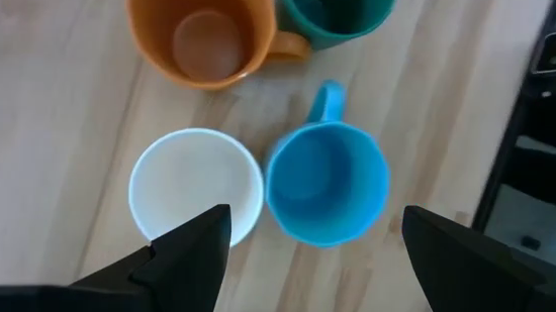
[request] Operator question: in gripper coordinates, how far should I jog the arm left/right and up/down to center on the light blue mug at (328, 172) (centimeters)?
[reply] To line the gripper up with the light blue mug at (328, 172) in its own frame, it should move 2.7cm right and 6.3cm down.
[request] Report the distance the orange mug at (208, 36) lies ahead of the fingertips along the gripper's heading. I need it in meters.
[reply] The remaining forward travel before the fingers are even with the orange mug at (208, 36) is 0.206m.
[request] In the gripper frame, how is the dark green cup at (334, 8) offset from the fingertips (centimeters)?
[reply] In the end effector's own frame, reaching the dark green cup at (334, 8) takes a move of 3.0cm right, 8.5cm up and 22.9cm forward.
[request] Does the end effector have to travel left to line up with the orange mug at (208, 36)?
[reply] Yes.
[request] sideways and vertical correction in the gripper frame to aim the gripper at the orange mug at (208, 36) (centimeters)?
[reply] The alignment correction needed for the orange mug at (208, 36) in the gripper's own frame is 8.0cm left and 6.0cm up.
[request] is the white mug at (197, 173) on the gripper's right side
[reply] No.
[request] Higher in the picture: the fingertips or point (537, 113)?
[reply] In the picture, point (537, 113) appears higher than the fingertips.
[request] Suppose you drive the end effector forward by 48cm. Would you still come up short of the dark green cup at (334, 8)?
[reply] No.
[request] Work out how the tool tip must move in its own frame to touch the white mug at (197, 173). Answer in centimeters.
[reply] The hand-frame displacement from the fingertips to the white mug at (197, 173) is 9.4cm left, 5.6cm down and 18.0cm forward.
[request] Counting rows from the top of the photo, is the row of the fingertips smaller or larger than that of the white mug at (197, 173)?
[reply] The row number is larger for the fingertips.
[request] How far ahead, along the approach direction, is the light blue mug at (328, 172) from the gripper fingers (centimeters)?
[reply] The fingertips would come level with the light blue mug at (328, 172) after a forward move of 19.9cm.
